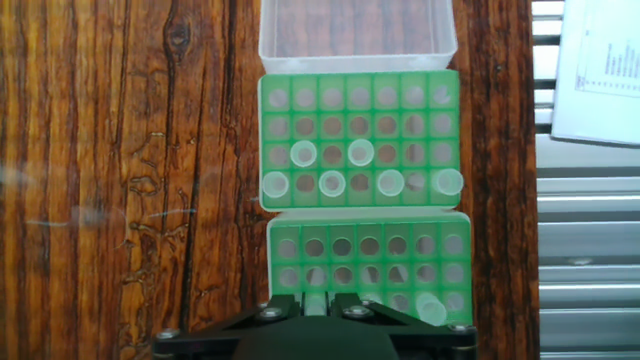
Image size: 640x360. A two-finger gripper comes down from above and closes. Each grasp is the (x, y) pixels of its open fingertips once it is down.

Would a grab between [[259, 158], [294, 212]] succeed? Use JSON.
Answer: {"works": true}

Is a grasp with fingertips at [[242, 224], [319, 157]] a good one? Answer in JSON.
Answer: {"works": false, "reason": "blocked"}

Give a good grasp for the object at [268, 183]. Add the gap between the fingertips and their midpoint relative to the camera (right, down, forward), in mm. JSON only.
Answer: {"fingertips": [[250, 169], [302, 200]], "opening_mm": 36, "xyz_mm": [-28, 5, 269]}

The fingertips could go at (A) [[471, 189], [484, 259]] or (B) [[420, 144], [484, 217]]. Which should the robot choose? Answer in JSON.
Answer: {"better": "B", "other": "misses"}

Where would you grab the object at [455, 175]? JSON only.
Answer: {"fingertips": [[441, 152], [447, 222]]}

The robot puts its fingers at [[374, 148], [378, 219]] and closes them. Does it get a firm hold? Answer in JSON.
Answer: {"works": false, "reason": "blocked"}

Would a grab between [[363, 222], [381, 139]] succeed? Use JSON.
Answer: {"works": false, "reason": "blocked"}

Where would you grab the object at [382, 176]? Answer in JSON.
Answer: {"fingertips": [[382, 225], [395, 141]]}

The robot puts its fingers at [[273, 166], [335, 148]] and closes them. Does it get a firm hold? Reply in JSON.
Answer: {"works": true}

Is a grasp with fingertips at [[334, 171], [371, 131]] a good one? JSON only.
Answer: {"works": false, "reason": "misses"}

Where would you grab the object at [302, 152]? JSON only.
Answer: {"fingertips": [[277, 172], [330, 138]]}

